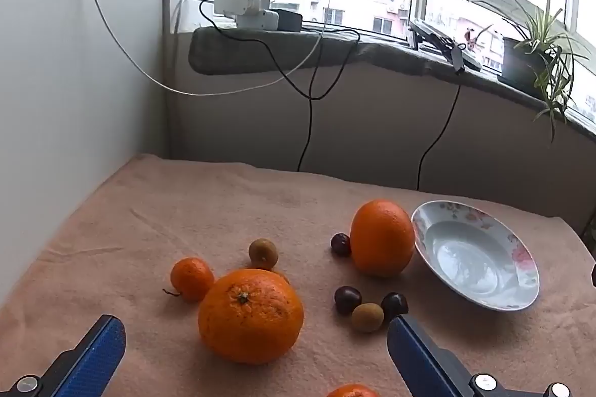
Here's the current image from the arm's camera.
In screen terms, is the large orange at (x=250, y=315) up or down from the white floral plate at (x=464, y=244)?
down
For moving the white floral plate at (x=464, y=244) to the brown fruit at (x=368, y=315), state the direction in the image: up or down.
down
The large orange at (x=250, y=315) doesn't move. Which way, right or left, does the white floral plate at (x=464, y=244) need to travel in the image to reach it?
left
